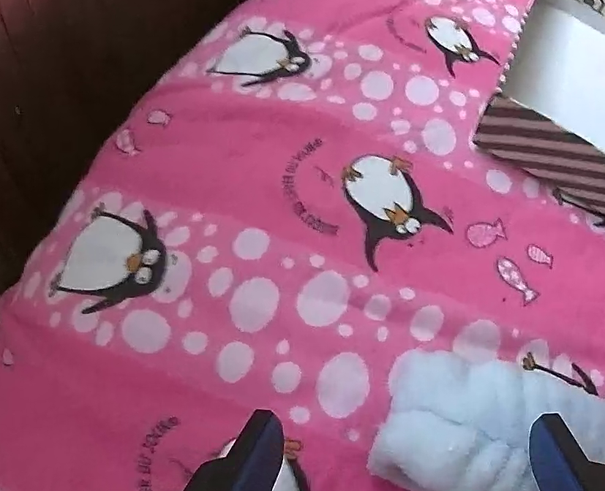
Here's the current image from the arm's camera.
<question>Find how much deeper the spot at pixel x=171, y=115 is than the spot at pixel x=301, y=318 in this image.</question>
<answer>approx. 5.0 cm</answer>
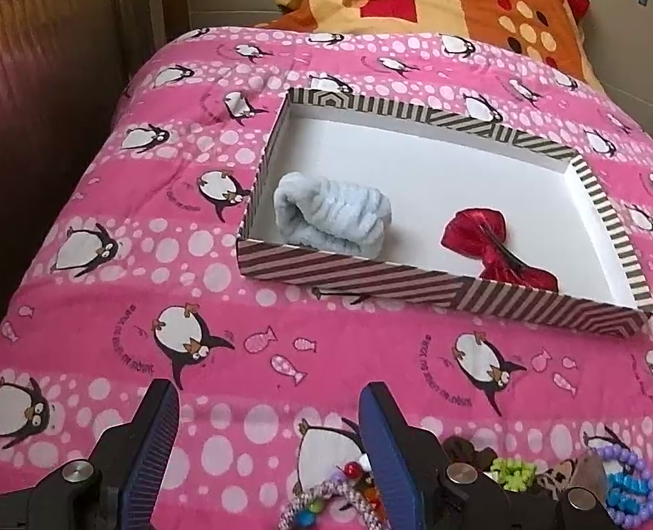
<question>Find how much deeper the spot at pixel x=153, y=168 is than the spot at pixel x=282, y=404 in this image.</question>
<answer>approx. 11.4 cm</answer>
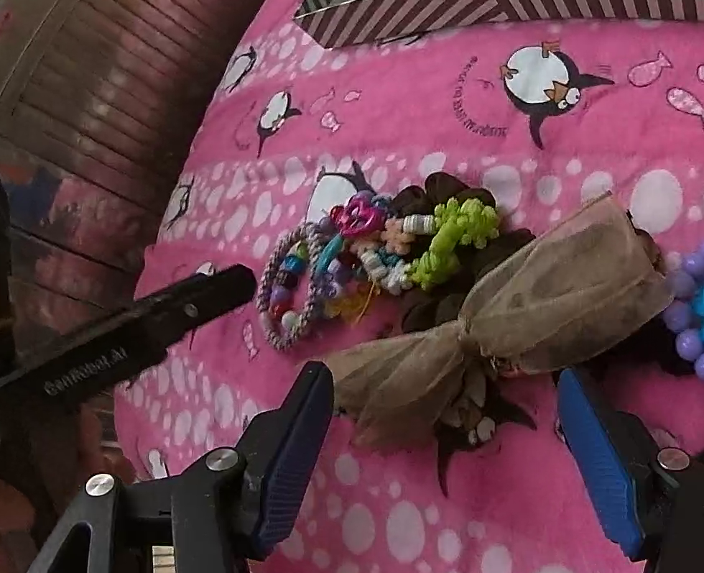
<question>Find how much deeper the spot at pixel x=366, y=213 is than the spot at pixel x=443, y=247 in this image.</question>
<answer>approx. 2.9 cm</answer>
